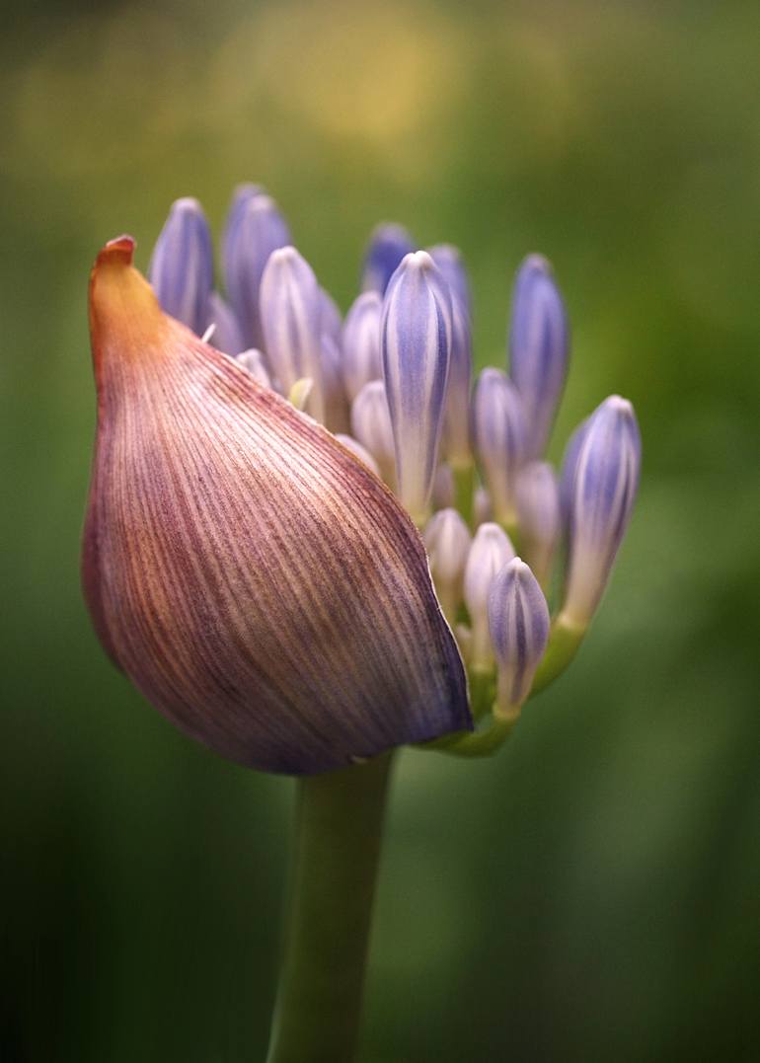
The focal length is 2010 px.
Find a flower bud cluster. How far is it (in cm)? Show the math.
Position in the image: (365, 440)
Edge pixels: (119, 245), (536, 687)
Apparent span = sqrt((536 - 119)^2 + (687 - 245)^2) = 608 px
Actual span ≈ 5.5 cm
Depth = focal length * actual span / apparent span = 2010 * 5.5 / 608 = 18.2 cm
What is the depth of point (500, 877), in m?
0.239
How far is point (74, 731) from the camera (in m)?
0.243
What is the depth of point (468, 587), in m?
0.184
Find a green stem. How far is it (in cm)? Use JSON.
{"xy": [558, 651], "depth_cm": 19.1}
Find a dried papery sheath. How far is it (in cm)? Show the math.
Position in the image: (249, 556)
Edge pixels: (92, 279), (376, 751)
Apparent span = sqrt((376 - 92)^2 + (751 - 279)^2) = 551 px
Actual span ≈ 4.6 cm
Depth = focal length * actual span / apparent span = 2010 * 4.6 / 551 = 16.8 cm
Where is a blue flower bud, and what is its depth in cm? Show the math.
Position in the image: (417, 372)
Edge pixels: (417, 251), (417, 521)
Apparent span = 521 - 251 = 270 px
Actual span ≈ 2.4 cm
Depth = focal length * actual span / apparent span = 2010 * 2.4 / 270 = 17.9 cm
